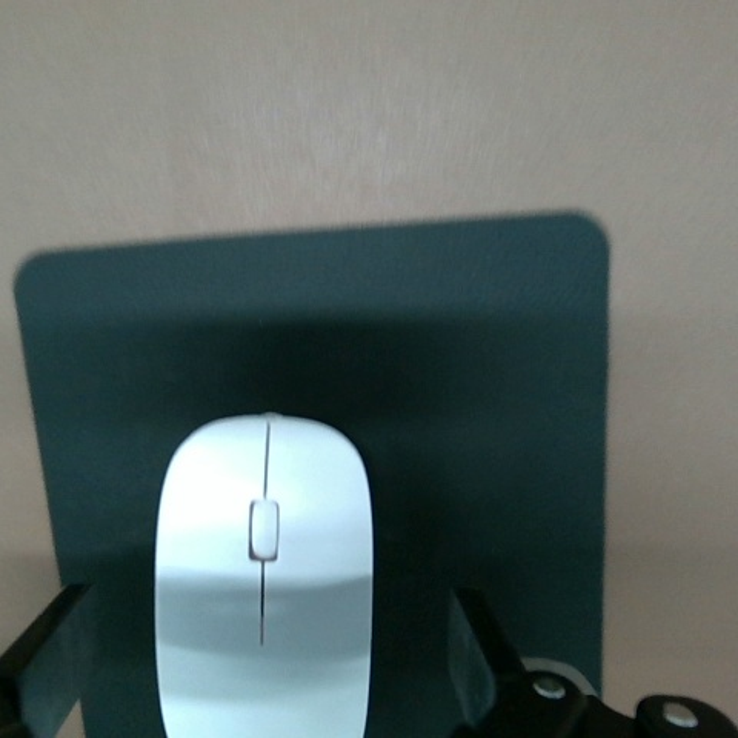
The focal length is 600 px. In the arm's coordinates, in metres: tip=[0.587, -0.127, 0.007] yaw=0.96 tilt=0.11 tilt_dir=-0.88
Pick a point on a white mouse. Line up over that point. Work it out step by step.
White mouse: at (265, 518)
Going straight down, the gripper lands at: (274, 600)
Gap right in the image ≈ -0.002 m
Gap up in the image ≈ 0.025 m
Image right, in the arm's axes = (cos(yaw), sin(yaw)) = (cos(0.96), sin(0.96)) = (0.574, 0.819)
Image up, in the arm's axes = (-sin(yaw), cos(yaw)) = (-0.819, 0.574)
Move = gap right · image right + gap up · image up = -0.002 · (0.574, 0.819) + 0.025 · (-0.819, 0.574) = (-0.022, 0.013) m
Target = tip + move = (0.587, -0.127) + (-0.022, 0.013) = (0.565, -0.114) m
Length of the move = √((-0.022)² + 0.013²) = 0.026 m
Lined up before moving (within 0.02 m)? 0.026 ≥ 0.02, so no
